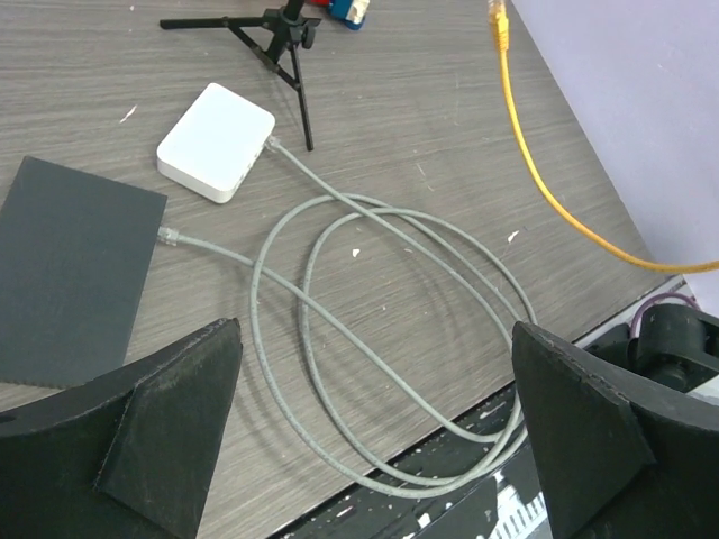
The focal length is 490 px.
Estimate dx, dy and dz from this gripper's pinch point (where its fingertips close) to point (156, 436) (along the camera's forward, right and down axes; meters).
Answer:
(-0.053, -0.045, 0.014)

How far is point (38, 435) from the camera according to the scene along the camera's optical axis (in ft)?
0.213

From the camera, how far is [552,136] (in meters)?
0.733

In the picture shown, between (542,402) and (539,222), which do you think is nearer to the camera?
(542,402)

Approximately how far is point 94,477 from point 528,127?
74.3 centimetres

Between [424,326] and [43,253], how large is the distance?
0.332 m

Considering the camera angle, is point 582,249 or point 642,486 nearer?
point 642,486

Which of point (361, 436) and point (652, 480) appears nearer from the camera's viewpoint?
point (652, 480)

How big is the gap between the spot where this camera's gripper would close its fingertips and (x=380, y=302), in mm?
336

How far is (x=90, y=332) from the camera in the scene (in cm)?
34.0

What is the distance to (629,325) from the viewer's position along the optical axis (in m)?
0.651

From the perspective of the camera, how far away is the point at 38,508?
2.57 inches

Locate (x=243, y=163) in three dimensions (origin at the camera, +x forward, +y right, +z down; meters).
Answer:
(0.437, -0.103, -0.094)

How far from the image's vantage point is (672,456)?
0.064 meters

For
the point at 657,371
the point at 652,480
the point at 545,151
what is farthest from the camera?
the point at 545,151

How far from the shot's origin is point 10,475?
60 millimetres

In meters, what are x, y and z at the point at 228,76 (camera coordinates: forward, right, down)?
(0.499, -0.132, -0.196)

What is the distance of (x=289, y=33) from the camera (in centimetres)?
46.9

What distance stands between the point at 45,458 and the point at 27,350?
309mm

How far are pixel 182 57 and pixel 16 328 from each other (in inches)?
11.73

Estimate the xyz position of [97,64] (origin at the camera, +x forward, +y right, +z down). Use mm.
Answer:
(441, -233, -183)

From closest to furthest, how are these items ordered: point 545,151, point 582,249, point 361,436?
point 361,436
point 582,249
point 545,151

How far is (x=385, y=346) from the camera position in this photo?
46.9 cm

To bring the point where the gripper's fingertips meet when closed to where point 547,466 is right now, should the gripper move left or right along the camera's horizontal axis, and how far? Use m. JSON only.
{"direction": "right", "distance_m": 0.041}

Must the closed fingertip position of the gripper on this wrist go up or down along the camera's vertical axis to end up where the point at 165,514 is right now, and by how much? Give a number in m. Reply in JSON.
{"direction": "down", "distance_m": 0.031}

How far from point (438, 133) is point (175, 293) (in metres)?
0.383

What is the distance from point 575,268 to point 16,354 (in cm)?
61.1
